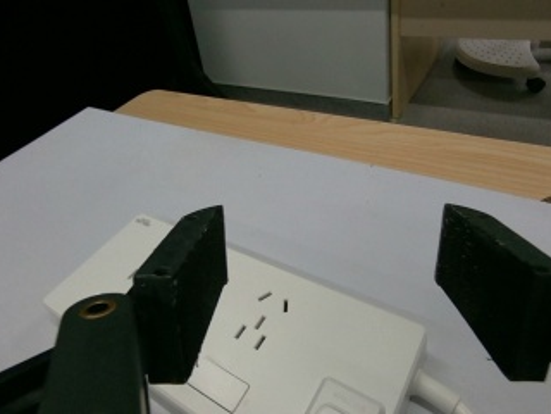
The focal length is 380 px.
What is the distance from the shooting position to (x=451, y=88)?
1503 mm

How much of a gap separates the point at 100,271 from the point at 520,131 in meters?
1.385

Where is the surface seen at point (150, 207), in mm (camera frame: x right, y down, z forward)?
(-106, 1, 328)

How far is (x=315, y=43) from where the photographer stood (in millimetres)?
1384

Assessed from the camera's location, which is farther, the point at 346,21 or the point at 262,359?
the point at 346,21

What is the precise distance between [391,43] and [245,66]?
636mm

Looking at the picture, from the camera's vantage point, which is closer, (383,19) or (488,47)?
(383,19)

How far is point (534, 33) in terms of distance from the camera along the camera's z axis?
1.044 metres

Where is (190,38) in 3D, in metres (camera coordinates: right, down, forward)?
(-0.341, -0.676, 1.527)

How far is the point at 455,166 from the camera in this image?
315mm

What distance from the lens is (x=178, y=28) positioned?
1273 millimetres

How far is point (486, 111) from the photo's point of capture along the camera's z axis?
1.341 m

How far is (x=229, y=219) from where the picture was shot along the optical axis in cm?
29.5

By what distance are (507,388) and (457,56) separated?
172.7 centimetres

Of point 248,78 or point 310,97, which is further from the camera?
point 248,78

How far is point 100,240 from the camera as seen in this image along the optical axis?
1.015 ft

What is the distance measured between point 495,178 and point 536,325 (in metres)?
0.268
